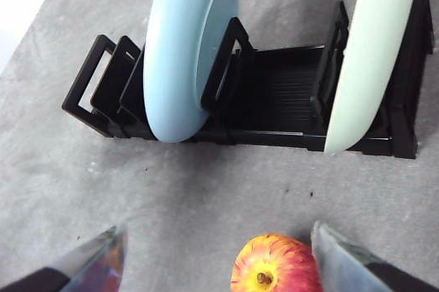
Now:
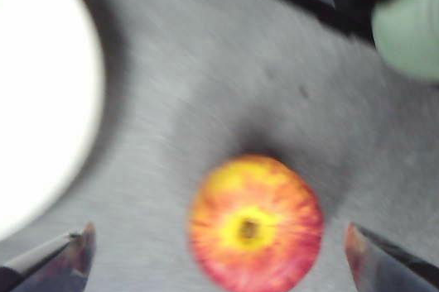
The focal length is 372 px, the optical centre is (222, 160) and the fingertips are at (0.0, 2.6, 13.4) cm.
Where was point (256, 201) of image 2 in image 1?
[261, 257]
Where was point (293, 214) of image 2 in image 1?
[283, 258]
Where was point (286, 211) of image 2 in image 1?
[278, 257]
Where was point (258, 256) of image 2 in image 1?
out of view
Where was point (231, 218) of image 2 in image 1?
[250, 273]
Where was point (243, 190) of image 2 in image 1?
[252, 252]
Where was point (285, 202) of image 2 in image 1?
[276, 252]
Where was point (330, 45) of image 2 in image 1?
[321, 160]
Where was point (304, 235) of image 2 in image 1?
[292, 269]
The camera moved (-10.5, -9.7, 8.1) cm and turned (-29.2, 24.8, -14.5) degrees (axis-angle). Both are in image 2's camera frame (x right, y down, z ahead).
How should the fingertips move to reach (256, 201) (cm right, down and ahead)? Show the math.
In image 1: (261, 257)
Lens distortion: small
With the camera's turn undone = (261, 257) rotated by (29.2, -24.8, 14.5) degrees = (91, 47)
Disparity in x = 91 - 256 = -165 px
Pixels from centre = 91 - 222 = -131 px
Depth = (focal length × move right - pixels from centre × move ahead) / disparity = (372 × (-10.5) - (-131) × 8.1) / (-165) = (-3906 - (-1061.1)) / (-165) = -2844.9 / (-165) = 17.2 cm
Right of the camera = (x - centre x) × depth / focal length = (256 - 222) × 17.2 / 372 = 1.6 cm
Down from the camera = (y - centre y) × depth / focal length = (201 - 160) × 17.2 / 372 = 1.9 cm
Offset = (right, down, depth) - fingertips = (1.6, 1.9, 17.2) - (0.0, 2.6, 13.4) = (1.6, -0.7, 3.8) cm
Between the fingers? no
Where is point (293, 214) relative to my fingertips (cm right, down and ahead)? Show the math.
In image 1: (283, 258)
Lens distortion: small
With the camera's turn undone = (283, 258) rotated by (29.2, -24.8, 14.5) degrees = (115, 54)
Disparity in x = 115 - 293 = -178 px
Pixels from centre = 115 - 222 = -107 px
Depth = (focal length × move right - pixels from centre × move ahead) / disparity = (372 × (-10.5) - (-107) × 8.1) / (-178) = (-3906 - (-866.7)) / (-178) = -3039.3 / (-178) = 17.1 cm
Right of the camera = (x - centre x) × depth / focal length = (293 - 222) × 17.1 / 372 = 3.3 cm
Down from the camera = (y - centre y) × depth / focal length = (214 - 160) × 17.1 / 372 = 2.5 cm
Offset = (right, down, depth) - fingertips = (3.3, 2.5, 17.1) - (0.0, 2.6, 13.4) = (3.3, -0.1, 3.7) cm
Between the fingers? no
